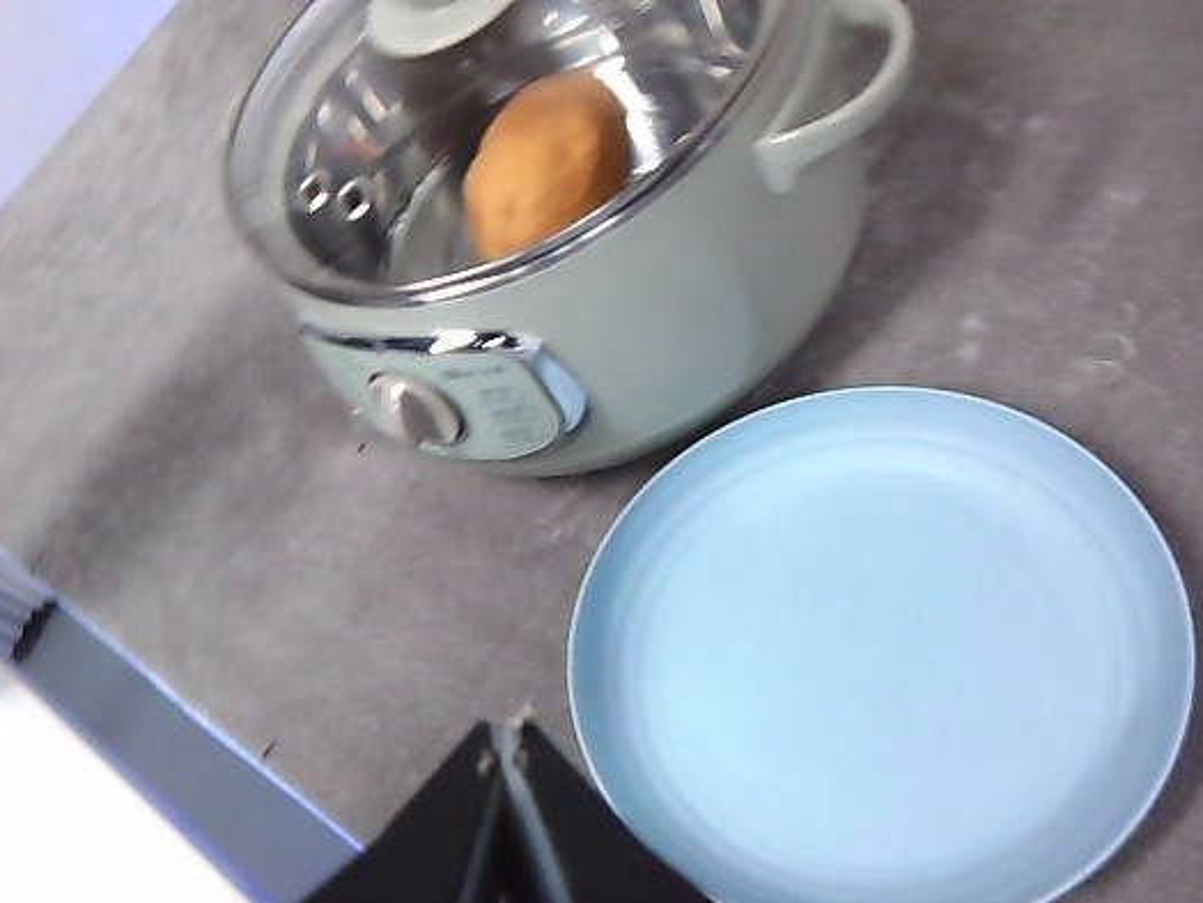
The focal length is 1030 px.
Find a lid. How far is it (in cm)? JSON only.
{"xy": [373, 104], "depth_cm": 46.9}
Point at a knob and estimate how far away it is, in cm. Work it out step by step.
Pixel: (418, 414)
Endpoints: (371, 394), (462, 431)
Size in pixels = √((462 - 371)² + (431 - 394)²) = 98 px
True size ≈ 3.8 cm
Distance from the camera = focal length × true size / size in pixels = 1030 × 3.8 / 98 = 39.9 cm
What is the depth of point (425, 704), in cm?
43.8
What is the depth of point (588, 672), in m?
0.394
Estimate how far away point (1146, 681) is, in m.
0.321
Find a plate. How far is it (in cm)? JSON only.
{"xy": [882, 642], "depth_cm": 36.6}
